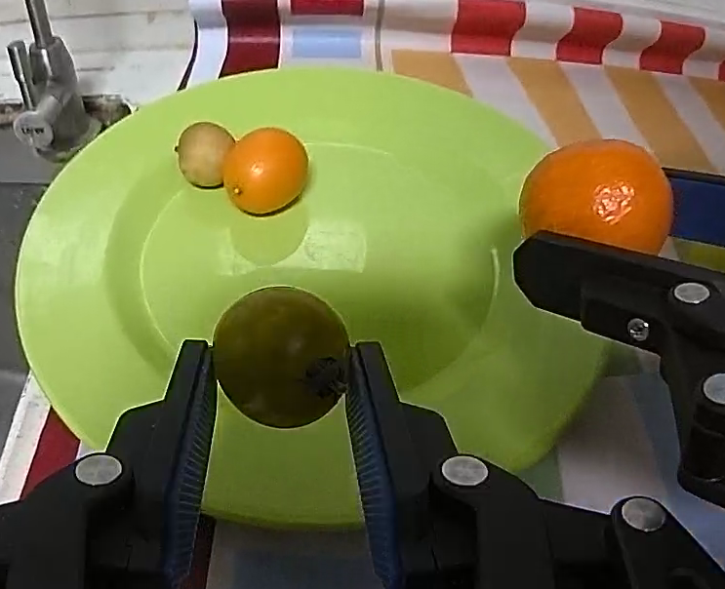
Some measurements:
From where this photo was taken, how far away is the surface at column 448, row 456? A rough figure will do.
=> 91 millimetres
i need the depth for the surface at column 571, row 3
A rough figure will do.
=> 319 millimetres
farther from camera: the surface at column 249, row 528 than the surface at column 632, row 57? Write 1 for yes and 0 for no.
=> 0
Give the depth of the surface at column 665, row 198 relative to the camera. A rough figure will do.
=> 136 millimetres
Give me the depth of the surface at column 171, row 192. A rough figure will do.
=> 235 millimetres
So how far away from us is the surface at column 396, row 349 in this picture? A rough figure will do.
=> 200 millimetres
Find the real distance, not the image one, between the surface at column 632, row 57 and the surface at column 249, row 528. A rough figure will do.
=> 356 millimetres
